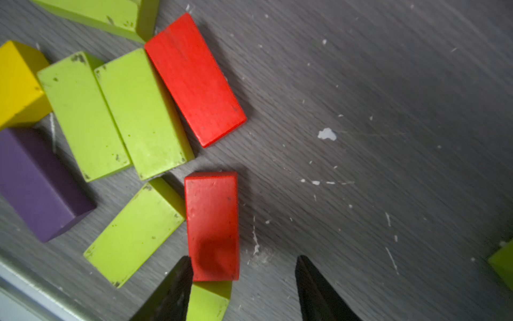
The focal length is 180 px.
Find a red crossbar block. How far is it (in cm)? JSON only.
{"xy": [179, 52], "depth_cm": 9.2}
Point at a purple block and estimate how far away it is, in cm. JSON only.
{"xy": [40, 188], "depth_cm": 10.4}
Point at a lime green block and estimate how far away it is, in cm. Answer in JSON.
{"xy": [138, 96], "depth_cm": 9.5}
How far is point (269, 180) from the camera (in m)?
0.11
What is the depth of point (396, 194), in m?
0.11
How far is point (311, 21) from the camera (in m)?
0.10
